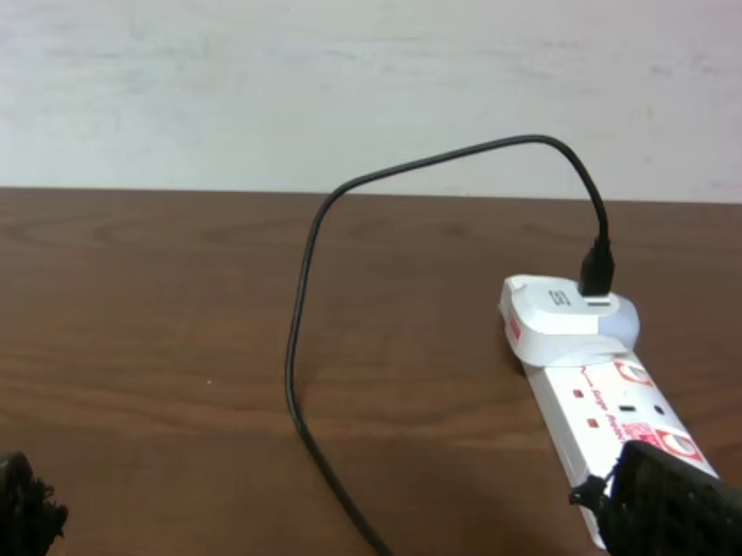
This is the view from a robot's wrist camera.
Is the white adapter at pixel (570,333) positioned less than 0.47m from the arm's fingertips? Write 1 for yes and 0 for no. 1
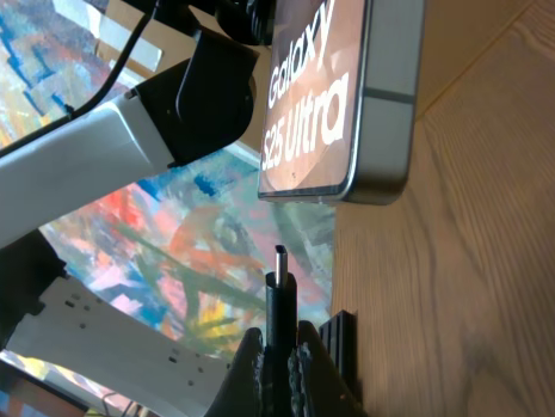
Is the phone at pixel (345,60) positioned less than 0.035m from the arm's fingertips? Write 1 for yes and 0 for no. 0
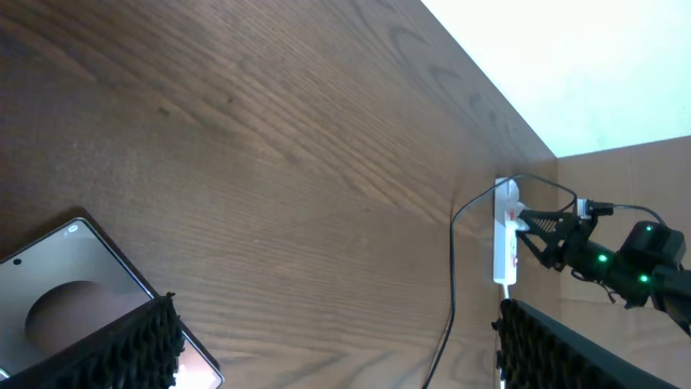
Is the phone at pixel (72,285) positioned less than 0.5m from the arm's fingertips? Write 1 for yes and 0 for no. 1
